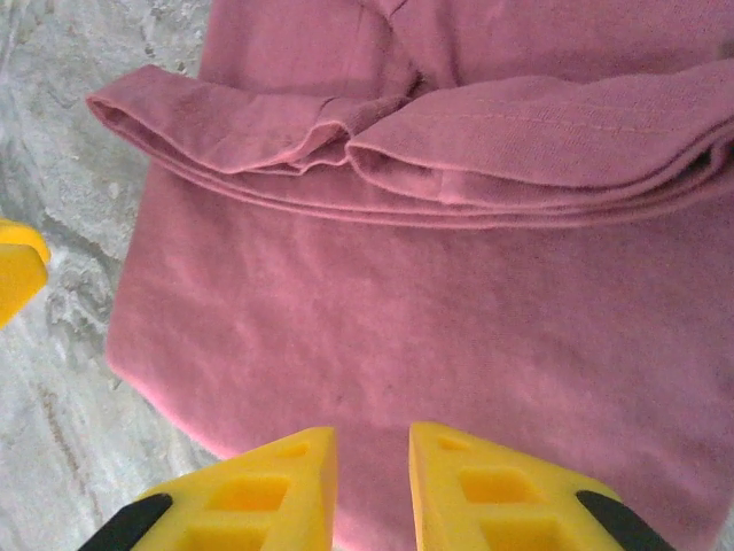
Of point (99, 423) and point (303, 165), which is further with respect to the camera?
point (99, 423)

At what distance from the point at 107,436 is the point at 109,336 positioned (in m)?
0.082

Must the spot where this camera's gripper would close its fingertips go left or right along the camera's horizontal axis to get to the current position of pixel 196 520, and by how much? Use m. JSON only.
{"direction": "left", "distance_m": 0.024}

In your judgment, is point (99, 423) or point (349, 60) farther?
point (99, 423)

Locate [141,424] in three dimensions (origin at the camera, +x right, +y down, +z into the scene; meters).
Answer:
(-0.124, 0.081, 0.242)

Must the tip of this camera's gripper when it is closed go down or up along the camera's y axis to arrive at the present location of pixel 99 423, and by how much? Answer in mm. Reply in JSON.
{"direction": "down", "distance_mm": 52}

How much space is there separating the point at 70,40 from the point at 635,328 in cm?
36.8

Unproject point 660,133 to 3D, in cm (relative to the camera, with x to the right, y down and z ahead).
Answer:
(5.3, -2.6, 8.1)

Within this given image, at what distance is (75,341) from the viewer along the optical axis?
0.282 meters

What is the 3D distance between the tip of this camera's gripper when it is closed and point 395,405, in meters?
0.054

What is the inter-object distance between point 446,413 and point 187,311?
0.400 ft

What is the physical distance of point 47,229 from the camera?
1.006ft

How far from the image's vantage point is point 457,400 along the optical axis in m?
0.136

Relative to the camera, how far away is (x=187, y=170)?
0.177 m

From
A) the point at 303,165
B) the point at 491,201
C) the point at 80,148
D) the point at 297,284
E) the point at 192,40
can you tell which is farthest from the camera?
the point at 80,148

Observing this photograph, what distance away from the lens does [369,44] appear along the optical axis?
0.170 m

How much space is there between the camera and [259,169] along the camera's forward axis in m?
0.154

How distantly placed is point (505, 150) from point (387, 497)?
111 millimetres

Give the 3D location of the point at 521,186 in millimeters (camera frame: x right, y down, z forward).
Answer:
(33, -19, 97)

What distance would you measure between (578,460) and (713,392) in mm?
36

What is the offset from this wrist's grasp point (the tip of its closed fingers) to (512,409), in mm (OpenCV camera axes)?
(40, 2, 34)

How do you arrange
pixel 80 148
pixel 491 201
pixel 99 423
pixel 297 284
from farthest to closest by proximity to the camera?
pixel 80 148 → pixel 99 423 → pixel 297 284 → pixel 491 201

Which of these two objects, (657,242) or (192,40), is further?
(192,40)

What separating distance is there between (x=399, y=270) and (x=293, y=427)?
0.231ft

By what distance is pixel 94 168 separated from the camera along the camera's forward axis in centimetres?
27.6

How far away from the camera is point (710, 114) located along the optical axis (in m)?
0.075

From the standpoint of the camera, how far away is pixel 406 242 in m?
0.148
